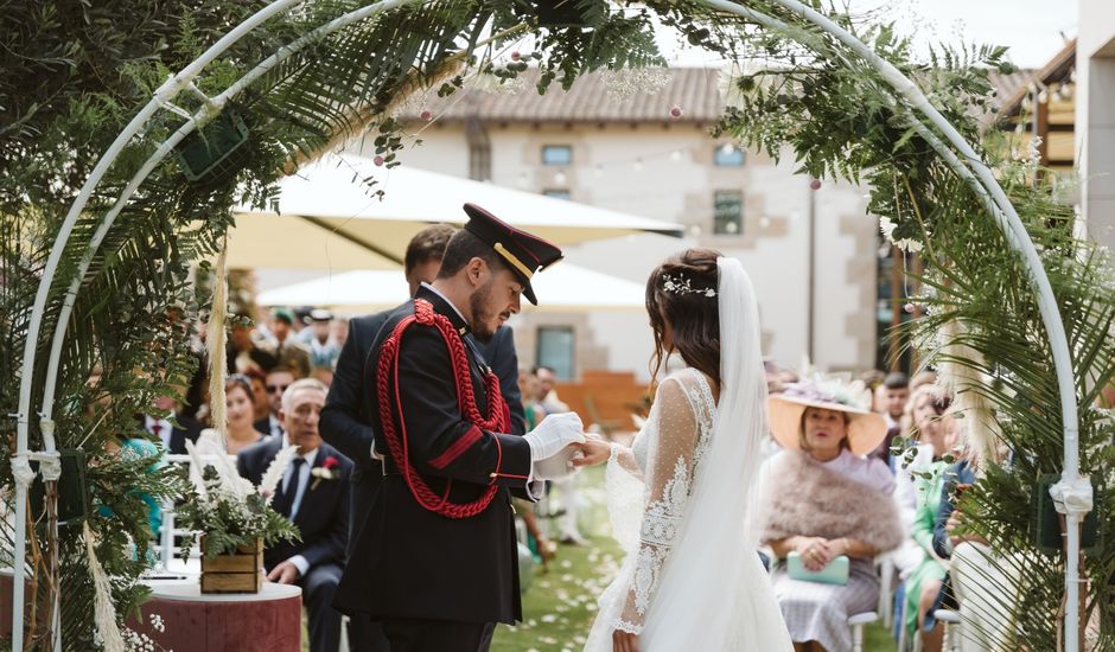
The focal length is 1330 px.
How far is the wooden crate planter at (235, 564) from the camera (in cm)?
476.2
